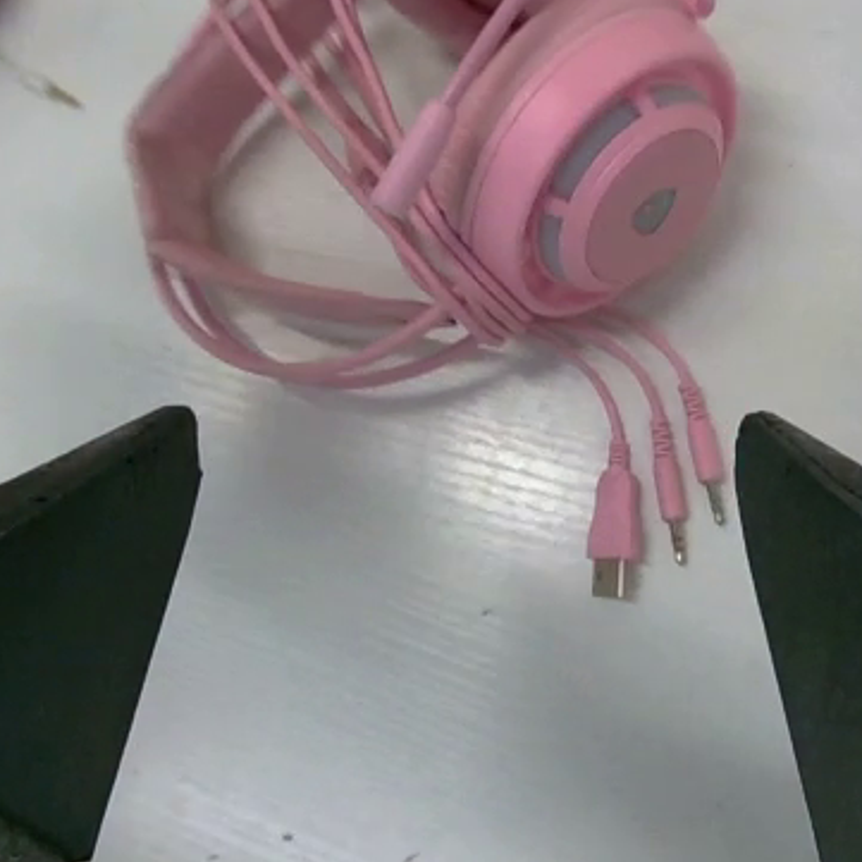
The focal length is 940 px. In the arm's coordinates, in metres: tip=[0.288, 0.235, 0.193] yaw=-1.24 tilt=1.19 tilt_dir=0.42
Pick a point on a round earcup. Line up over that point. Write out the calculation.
Round earcup: at (576, 177)
Where the gripper would land: (601, 526)
Offset right in the picture ≈ 0.006 m (measured parallel to the ground, though from here the point appears left of the landing spot)
Offset up in the picture ≈ 0.087 m
Picture right, in the arm's axes = (cos(yaw), sin(yaw)) = (cos(-1.24), sin(-1.24)) = (0.325, -0.946)
Picture up, in the arm's axes = (-sin(yaw), cos(yaw)) = (0.946, 0.325)
Move = offset right * picture right + offset up * picture up = 0.006 * (0.325, -0.946) + 0.087 * (0.946, 0.325) = (0.084, 0.023) m
Target = tip + move = (0.288, 0.235) + (0.084, 0.023) = (0.372, 0.258) m
Distance to move = sqrt(0.084^2 + 0.023^2) = 0.087 m
Lined up before the move (within 0.02 m)? 0.087 >= 0.02, so no
